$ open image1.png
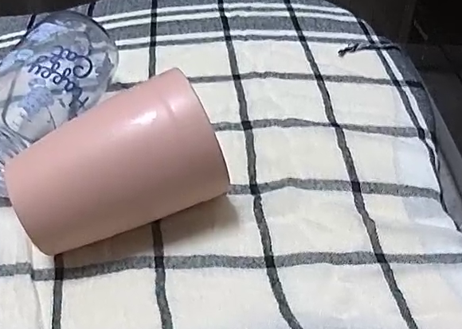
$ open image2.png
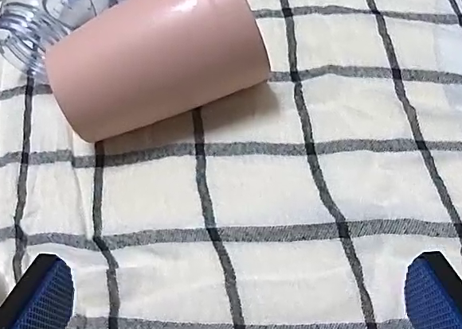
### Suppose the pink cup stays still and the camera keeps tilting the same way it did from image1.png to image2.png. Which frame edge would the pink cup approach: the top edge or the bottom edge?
The top edge.

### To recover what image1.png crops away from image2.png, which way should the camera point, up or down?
Down.

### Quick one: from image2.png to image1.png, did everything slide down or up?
Down.

